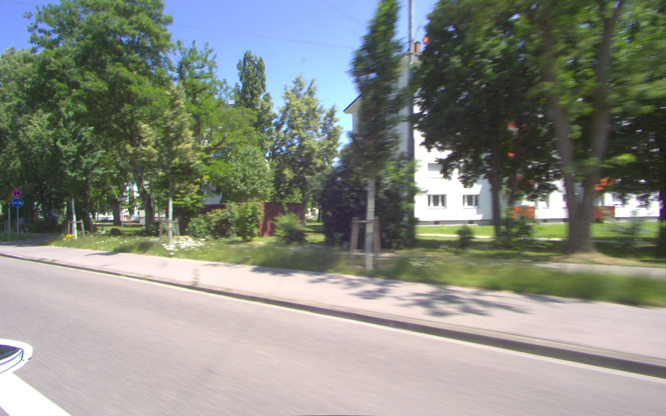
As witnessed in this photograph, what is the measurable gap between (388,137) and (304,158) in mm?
16474

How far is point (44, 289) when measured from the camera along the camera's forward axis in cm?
733

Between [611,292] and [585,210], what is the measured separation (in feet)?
16.0

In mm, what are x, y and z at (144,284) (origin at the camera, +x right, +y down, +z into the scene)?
(-4302, 1544, 7762)

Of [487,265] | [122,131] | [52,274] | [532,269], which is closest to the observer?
[532,269]

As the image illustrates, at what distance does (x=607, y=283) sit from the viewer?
19.8 feet

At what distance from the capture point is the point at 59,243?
17869 millimetres

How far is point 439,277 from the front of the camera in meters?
7.20

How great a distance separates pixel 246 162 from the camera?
34.8 meters

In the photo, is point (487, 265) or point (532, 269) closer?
point (532, 269)

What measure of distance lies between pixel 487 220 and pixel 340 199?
2290cm

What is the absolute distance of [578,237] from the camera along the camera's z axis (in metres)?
9.63

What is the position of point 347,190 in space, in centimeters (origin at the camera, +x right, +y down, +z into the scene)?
(54, -91, 1343)

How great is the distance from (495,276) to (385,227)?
218 inches

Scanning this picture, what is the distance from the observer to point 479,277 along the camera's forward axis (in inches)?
271

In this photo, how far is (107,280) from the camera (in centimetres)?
830

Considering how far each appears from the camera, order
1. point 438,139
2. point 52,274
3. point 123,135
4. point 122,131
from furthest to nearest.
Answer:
1. point 123,135
2. point 122,131
3. point 438,139
4. point 52,274

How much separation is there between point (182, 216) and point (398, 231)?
51.9 ft

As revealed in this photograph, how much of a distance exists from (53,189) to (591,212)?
126 feet

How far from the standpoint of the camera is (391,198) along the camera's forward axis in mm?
12735

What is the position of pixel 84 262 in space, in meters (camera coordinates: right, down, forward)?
(-8.14, 1.50, 11.12)

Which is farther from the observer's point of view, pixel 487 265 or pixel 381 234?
pixel 381 234

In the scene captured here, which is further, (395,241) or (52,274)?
(395,241)
